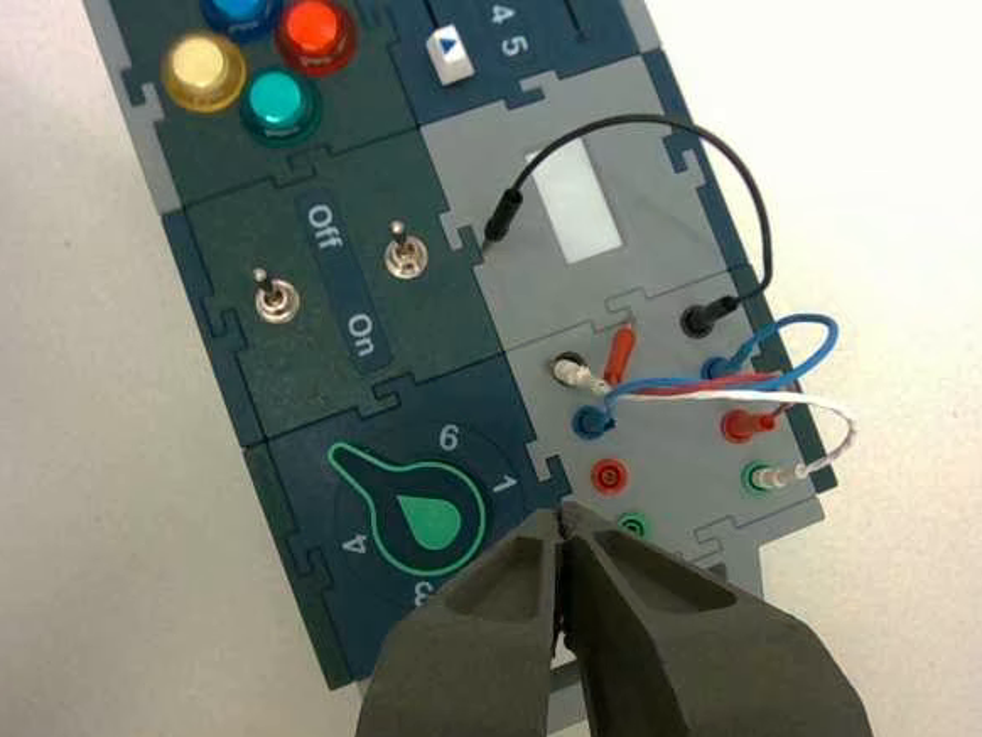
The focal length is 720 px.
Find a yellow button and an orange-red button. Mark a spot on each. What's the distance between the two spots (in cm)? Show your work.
Yellow button: pixel (203, 71), depth ≈ 28.0 cm
Orange-red button: pixel (316, 43), depth ≈ 28.2 cm
Offset across the image ≈ 4.5 cm
Depth offset = 28.2 - 28.0 = 0.2 cm
Total distance = √(offset across the image² + depth offset²) = √(4.5² + 0.2²) = 4.5 cm
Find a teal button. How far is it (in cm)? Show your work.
Position in the image: (277, 96)
Edge pixels: (279, 71), (279, 137)
Apparent size = 137 - 71 = 66 px
Real size ≈ 2.5 cm
Depth = focal length · real size / apparent size = 720 · 2.5 / 66 = 27.3 cm
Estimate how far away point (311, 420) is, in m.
0.28
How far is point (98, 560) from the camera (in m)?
0.35
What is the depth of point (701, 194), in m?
0.30
